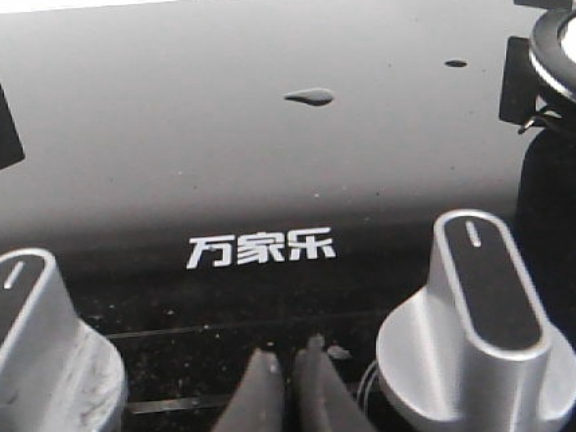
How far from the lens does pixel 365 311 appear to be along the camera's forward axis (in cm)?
18.6

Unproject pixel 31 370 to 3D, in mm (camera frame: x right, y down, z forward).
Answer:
(-51, 31, 133)

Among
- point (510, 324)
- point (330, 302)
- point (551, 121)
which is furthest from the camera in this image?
point (551, 121)

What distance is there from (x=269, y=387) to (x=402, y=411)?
62 millimetres

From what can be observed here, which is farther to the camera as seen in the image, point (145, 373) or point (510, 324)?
point (145, 373)

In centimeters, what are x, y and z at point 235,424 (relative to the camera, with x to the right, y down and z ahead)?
(-0.6, 2.5, 7.9)

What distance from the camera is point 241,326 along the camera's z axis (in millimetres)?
184

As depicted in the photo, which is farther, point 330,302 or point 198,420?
point 330,302

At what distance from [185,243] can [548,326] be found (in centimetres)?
12.4

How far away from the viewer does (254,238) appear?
0.715ft

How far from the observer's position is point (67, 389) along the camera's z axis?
144 millimetres

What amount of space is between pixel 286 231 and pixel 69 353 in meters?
0.090

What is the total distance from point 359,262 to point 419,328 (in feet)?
0.179

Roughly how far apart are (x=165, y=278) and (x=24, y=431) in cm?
7.7

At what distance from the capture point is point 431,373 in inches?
5.66

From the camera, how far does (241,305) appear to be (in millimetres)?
191

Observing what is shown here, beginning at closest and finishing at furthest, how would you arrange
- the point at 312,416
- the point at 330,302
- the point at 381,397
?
the point at 312,416, the point at 381,397, the point at 330,302

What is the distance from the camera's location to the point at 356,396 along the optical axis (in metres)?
0.161

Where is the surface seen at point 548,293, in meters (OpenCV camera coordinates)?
(0.074, 0.022, 0.189)

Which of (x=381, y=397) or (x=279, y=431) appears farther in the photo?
(x=381, y=397)

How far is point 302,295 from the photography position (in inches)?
7.59

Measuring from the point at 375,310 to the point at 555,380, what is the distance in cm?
5.7

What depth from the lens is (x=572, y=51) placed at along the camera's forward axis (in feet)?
0.990
